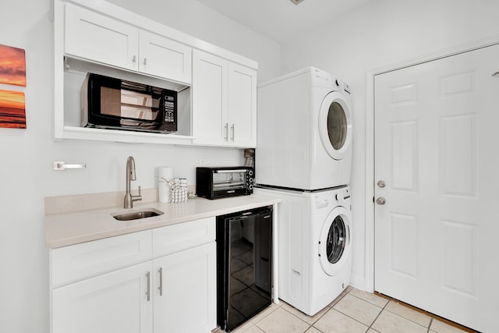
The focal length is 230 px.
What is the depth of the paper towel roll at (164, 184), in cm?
189.8
